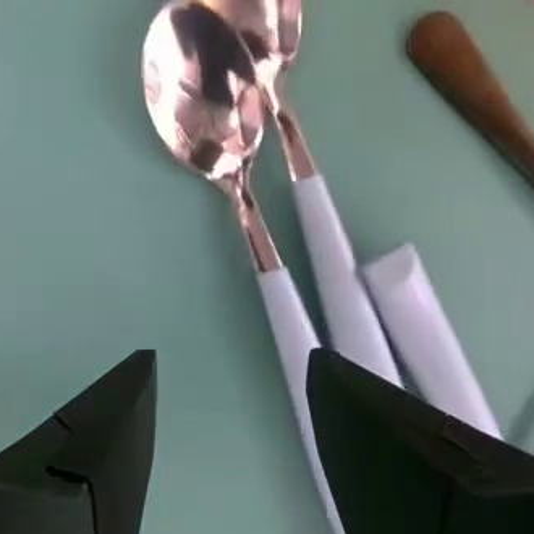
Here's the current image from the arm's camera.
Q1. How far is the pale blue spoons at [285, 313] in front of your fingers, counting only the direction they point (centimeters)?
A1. 3.6 centimeters from the fingertips.

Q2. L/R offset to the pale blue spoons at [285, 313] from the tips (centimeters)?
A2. Around 1.4 centimeters to the right.

